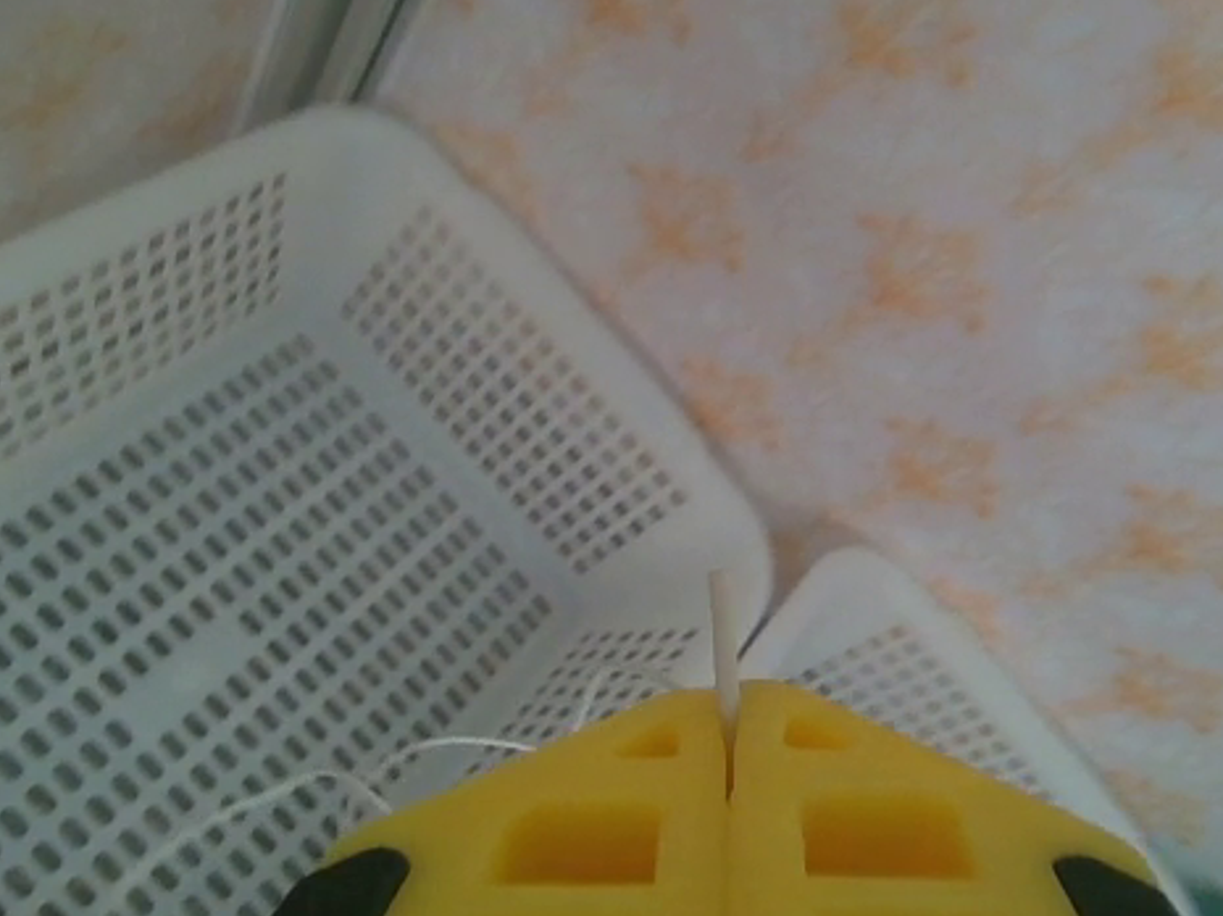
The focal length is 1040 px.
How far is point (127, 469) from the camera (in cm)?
39.9
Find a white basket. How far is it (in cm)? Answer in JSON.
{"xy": [280, 483], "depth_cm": 42.8}
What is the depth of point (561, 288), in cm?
42.4
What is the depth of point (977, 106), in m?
0.316
